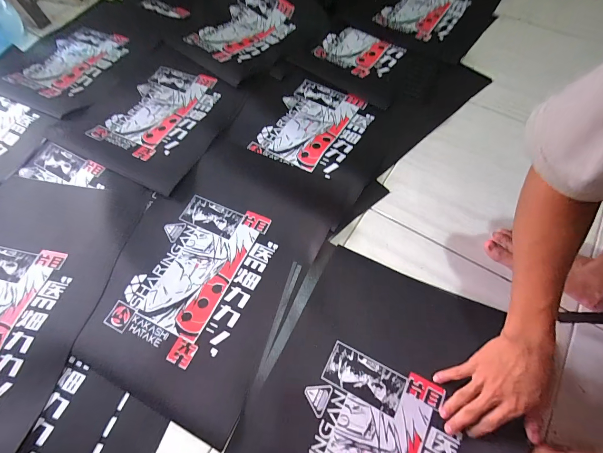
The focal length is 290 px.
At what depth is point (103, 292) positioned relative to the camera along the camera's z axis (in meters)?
0.543

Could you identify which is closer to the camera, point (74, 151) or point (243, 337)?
point (243, 337)

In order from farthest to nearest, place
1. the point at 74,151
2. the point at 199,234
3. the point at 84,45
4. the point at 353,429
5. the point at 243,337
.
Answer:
the point at 84,45 → the point at 74,151 → the point at 199,234 → the point at 243,337 → the point at 353,429

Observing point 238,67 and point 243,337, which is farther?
point 238,67

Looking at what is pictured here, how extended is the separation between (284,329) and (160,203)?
0.373 meters

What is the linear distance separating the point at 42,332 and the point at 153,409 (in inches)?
9.63

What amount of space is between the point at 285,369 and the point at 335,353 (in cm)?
8.7

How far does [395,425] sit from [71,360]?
537mm

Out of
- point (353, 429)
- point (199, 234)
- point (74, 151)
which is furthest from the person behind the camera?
point (74, 151)

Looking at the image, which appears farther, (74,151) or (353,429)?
(74,151)

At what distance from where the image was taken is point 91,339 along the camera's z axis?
507 millimetres

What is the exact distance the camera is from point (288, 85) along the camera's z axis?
78.2cm

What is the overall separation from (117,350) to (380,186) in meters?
0.577

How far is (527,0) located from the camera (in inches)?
35.62

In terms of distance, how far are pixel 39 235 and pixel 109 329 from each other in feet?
0.897

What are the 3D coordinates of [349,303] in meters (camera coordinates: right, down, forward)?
(0.088, 0.143, 0.545)

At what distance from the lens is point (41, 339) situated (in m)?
0.506

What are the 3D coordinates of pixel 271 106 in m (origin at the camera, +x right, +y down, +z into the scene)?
(-0.075, -0.303, 0.745)

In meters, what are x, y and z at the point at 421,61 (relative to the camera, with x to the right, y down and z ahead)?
(0.333, -0.458, 0.816)

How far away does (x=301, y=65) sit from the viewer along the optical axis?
2.617ft

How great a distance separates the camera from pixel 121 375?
0.482 meters

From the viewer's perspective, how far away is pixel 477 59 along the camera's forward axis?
805mm

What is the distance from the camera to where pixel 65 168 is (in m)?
0.676
